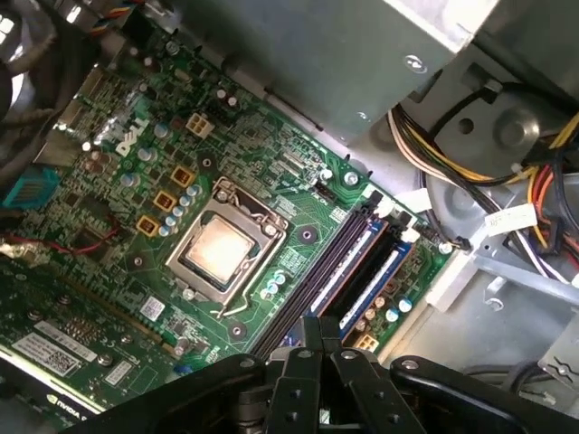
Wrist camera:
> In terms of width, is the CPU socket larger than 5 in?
no
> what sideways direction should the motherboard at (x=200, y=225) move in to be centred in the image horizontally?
right
